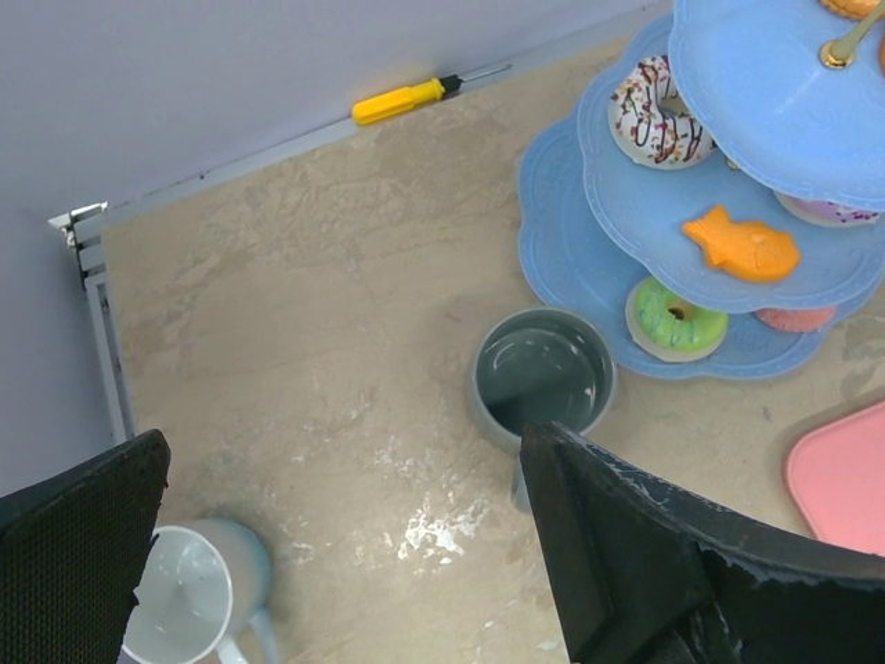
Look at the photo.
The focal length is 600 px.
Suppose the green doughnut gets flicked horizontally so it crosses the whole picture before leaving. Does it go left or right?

Left

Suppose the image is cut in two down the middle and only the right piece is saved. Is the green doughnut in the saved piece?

Yes

